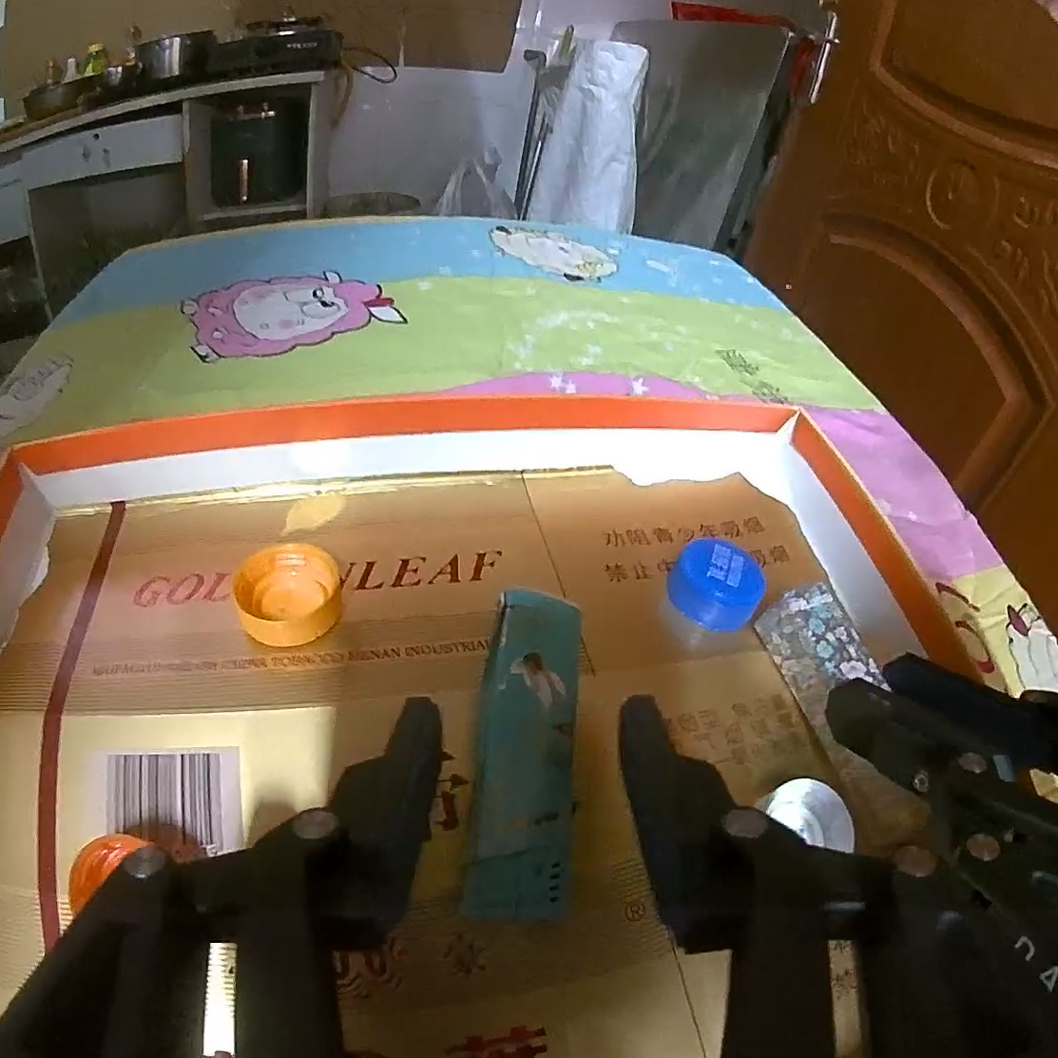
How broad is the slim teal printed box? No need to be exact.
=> 2 centimetres
